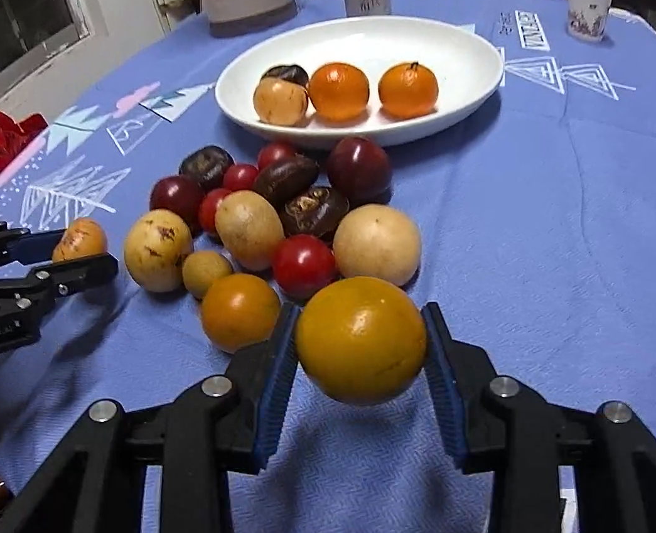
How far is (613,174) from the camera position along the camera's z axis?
0.212 metres

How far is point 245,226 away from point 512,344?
140 millimetres

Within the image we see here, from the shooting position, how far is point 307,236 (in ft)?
0.639

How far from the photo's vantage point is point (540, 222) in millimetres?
202

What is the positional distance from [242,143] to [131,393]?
21.5 centimetres

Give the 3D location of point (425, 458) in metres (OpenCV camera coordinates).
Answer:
(0.037, 0.079, 0.139)

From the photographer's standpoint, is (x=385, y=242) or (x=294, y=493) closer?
(x=294, y=493)

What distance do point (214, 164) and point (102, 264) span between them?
0.112 metres

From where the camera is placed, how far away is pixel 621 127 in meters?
0.241

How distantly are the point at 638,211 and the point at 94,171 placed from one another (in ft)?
1.534

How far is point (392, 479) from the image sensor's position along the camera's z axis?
0.445 feet

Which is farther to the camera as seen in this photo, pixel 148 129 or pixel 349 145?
pixel 148 129

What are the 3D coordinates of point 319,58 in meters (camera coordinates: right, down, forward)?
(-0.013, -0.227, 0.379)

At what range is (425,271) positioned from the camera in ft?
0.648

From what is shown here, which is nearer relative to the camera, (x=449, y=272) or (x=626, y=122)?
(x=449, y=272)

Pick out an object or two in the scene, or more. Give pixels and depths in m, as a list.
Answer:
- plain orange-yellow fruit (362, 339): 0.097 m

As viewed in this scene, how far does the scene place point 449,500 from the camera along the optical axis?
12.5 centimetres

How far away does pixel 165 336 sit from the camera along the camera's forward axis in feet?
0.652
